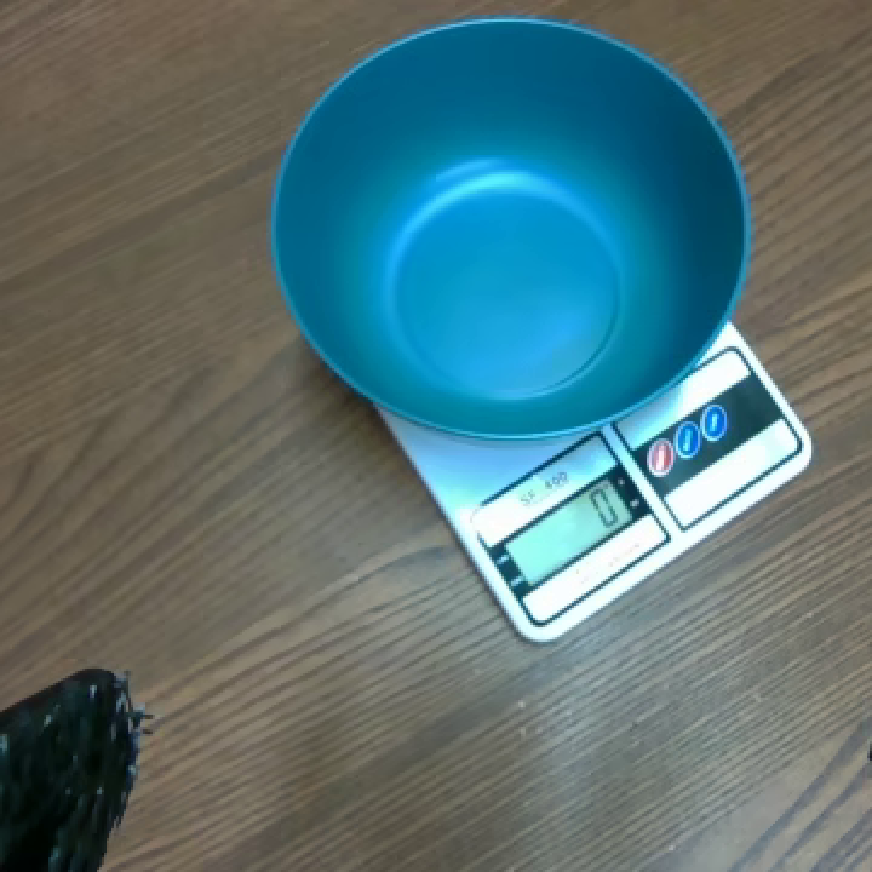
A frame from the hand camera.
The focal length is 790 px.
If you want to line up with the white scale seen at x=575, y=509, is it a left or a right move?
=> Right
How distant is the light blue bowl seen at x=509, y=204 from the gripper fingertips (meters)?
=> About 0.286 metres
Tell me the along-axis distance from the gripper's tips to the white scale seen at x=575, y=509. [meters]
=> About 0.212 metres
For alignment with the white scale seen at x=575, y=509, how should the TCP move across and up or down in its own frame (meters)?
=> 0.025 metres right; 0.100 metres down
